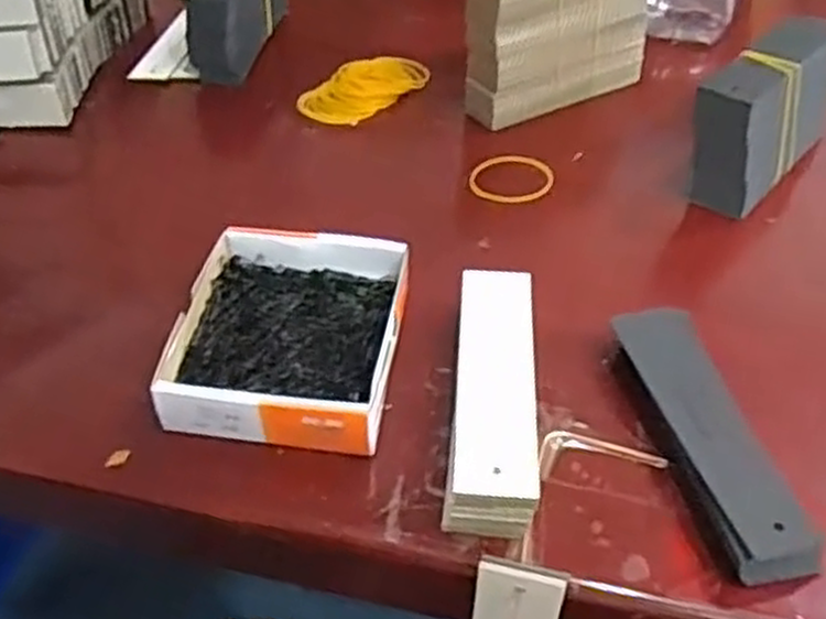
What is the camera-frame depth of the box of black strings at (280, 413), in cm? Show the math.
Opposite edges: (173, 323), (395, 352)
Actual size parallel to the image plane ≈ 10.6 cm
Size in the image = √((395 - 173)² + (352 - 323)²) = 224 px
Focal length ≈ 860 px
Distance from the camera = focal length × actual size / size in the image = 860 × 10.6 / 224 = 40.7 cm
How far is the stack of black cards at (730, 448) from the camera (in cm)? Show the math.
Opposite edges: (631, 313), (791, 581)
Actual size parallel to the image plane ≈ 13.3 cm
Size in the image = √((791 - 631)² + (581 - 313)²) = 312 px
Distance from the camera = focal length × actual size / size in the image = 860 × 13.3 / 312 = 36.7 cm
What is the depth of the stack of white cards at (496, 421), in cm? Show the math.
Opposite edges: (510, 270), (489, 536)
Actual size parallel to the image plane ≈ 11.8 cm
Size in the image = √((510 - 489)² + (536 - 270)²) = 267 px
Distance from the camera = focal length × actual size / size in the image = 860 × 11.8 / 267 = 38.0 cm
